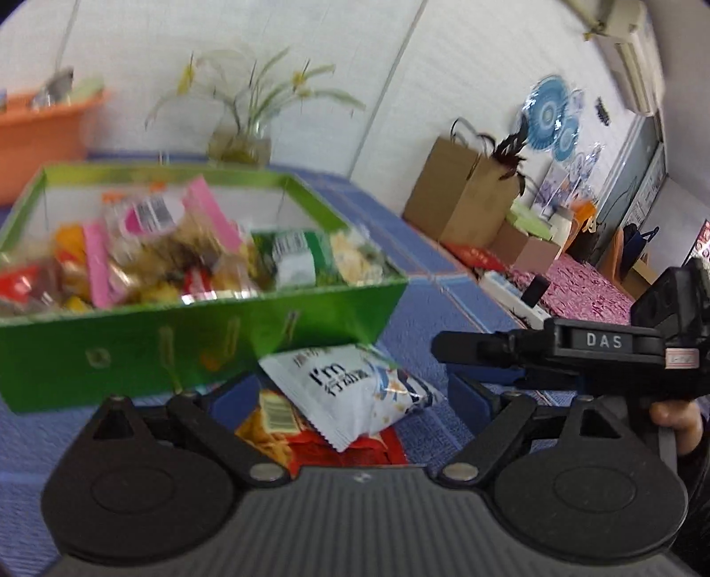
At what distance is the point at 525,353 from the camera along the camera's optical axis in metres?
0.151

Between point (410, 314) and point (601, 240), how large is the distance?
2472mm

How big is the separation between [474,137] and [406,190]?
0.848 ft

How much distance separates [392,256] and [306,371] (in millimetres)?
278

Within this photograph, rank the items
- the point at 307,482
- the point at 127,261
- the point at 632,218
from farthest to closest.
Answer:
the point at 632,218 → the point at 127,261 → the point at 307,482

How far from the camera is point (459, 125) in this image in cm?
76.5

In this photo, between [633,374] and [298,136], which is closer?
[633,374]

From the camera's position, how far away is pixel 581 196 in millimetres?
1433

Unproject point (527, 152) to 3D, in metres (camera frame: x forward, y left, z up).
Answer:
(0.983, -0.564, 0.498)

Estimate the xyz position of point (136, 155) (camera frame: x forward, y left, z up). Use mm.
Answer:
(413, 381, 232)

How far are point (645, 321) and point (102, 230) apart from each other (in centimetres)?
35.5

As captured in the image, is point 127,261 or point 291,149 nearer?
point 127,261

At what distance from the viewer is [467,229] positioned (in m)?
0.815

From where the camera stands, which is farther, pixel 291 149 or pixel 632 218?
pixel 632 218

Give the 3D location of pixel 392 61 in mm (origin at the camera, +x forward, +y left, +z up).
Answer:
(571, -54, 492)

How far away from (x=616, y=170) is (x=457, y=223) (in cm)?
161.4

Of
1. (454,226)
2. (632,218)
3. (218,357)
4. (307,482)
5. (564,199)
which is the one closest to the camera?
(307,482)

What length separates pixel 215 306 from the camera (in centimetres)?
14.2

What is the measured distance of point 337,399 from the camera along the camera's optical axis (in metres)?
0.160

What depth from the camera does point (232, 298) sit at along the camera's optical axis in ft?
0.482

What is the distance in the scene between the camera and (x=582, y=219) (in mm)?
1363

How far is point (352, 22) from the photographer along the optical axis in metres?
0.472

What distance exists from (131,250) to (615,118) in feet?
6.471
